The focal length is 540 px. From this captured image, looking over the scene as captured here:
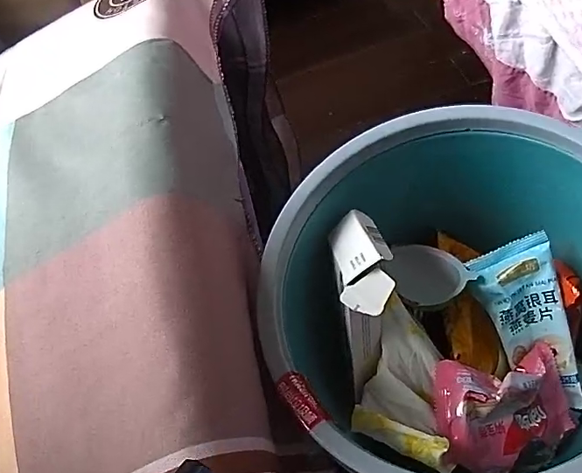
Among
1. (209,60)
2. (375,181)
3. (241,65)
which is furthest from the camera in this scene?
(241,65)

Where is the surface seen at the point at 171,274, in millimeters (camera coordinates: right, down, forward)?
(-58, 16, 252)

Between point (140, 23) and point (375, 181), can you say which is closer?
point (375, 181)

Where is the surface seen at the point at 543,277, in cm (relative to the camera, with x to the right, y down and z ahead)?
(17.2, 2.6, 33.8)

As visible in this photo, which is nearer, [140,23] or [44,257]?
[44,257]

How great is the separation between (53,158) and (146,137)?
7.8 centimetres

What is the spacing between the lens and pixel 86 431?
0.22m

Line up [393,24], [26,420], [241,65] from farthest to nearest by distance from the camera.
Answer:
[393,24] → [241,65] → [26,420]

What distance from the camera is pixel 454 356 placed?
330 mm

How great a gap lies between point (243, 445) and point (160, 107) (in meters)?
0.21

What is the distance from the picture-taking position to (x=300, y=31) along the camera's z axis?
45.57 inches

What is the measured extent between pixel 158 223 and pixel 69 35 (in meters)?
0.27

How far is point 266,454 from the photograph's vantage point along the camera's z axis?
0.737 feet

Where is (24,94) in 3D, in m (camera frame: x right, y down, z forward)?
(-0.226, -0.120, 0.398)

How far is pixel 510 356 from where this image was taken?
13.58 inches

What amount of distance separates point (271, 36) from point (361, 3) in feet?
0.72

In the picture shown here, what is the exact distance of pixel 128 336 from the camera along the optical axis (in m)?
0.24

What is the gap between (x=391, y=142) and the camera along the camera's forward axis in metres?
0.33

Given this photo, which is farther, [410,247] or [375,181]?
[410,247]

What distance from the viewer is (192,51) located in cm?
39.8

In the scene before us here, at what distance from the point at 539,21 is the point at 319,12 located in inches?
32.11

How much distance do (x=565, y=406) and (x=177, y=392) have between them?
0.904 feet

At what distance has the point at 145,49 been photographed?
0.36 m
